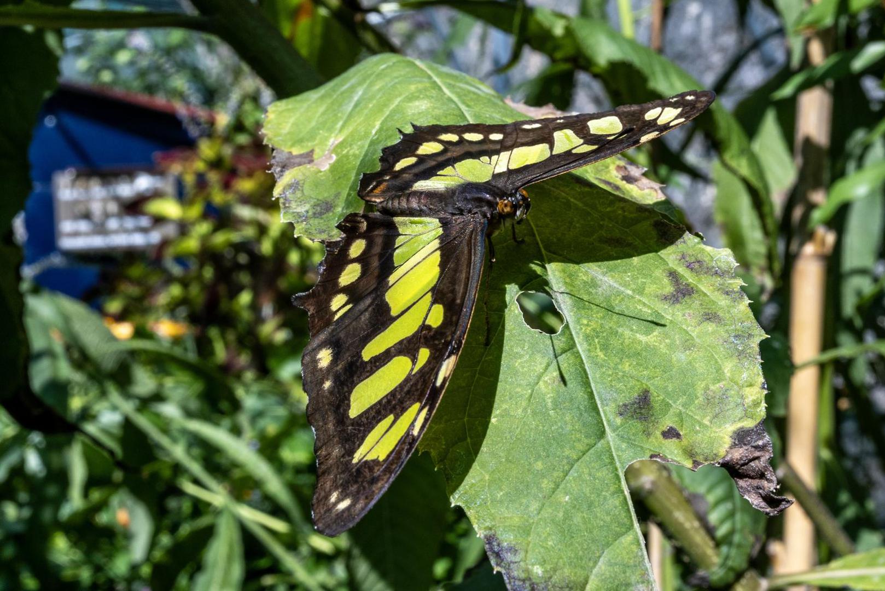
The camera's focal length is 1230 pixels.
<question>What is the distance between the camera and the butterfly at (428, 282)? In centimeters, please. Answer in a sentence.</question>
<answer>The distance from the camera to the butterfly at (428, 282) is 17.1 cm.</answer>
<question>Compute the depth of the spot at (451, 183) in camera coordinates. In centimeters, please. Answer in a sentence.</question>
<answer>From where the picture was taken, the spot at (451, 183) is about 19.8 cm away.</answer>
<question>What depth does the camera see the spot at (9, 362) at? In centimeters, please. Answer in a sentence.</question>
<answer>The spot at (9, 362) has a depth from the camera of 20.6 cm.</answer>
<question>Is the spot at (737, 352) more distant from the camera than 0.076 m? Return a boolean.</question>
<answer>true</answer>
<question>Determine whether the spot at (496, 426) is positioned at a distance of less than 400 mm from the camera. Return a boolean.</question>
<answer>true</answer>
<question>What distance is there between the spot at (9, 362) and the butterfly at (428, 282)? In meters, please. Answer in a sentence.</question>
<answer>As the crow flies, the spot at (9, 362) to the butterfly at (428, 282) is 0.080 m.</answer>
